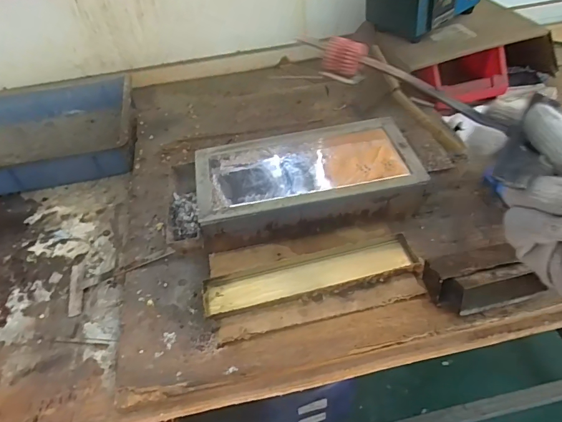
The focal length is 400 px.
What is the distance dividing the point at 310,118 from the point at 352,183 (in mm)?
331

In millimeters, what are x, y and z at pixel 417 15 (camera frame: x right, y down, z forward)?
(268, -383, 778)

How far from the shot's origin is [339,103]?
0.875 meters

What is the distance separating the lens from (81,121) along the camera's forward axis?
932mm

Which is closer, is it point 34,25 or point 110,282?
point 110,282

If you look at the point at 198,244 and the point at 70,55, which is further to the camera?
the point at 70,55

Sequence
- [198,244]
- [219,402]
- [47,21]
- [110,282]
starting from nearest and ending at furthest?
[219,402] < [198,244] < [110,282] < [47,21]

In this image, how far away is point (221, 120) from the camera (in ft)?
2.856

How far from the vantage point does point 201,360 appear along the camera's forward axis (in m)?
0.495

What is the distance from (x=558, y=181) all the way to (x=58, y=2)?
1.015m

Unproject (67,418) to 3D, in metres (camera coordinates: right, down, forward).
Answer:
(-0.258, 0.251, 0.479)

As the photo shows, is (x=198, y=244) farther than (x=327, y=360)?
Yes

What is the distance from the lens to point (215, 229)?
0.554 metres

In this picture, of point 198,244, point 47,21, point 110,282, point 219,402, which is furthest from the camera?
point 47,21

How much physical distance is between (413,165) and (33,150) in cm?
78.2

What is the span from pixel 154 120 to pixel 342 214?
1.711 feet

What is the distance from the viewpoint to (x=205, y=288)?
55.5 cm

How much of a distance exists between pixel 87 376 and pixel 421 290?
454 millimetres

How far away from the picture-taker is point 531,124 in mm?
227

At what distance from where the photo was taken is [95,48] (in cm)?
94.8

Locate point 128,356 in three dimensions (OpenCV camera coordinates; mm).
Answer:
(-196, 186, 506)

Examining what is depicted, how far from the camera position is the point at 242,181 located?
0.597m

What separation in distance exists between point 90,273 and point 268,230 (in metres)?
0.296
